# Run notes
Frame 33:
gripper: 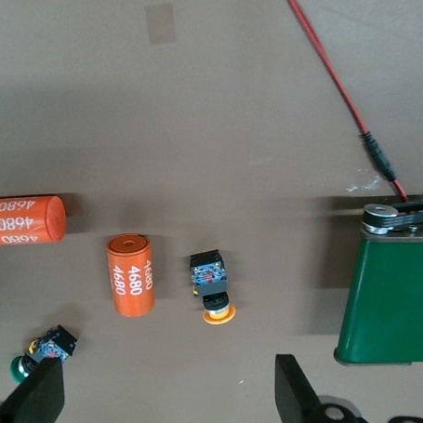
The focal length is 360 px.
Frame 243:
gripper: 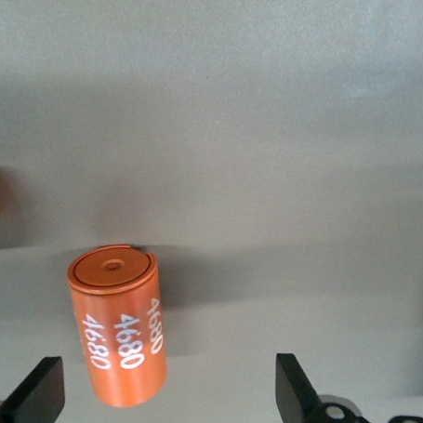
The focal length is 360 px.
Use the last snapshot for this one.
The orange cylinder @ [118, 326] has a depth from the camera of 18 centimetres.
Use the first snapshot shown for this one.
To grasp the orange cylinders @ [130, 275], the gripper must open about 4 centimetres.
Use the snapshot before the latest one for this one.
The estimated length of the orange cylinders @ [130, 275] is 9 centimetres.
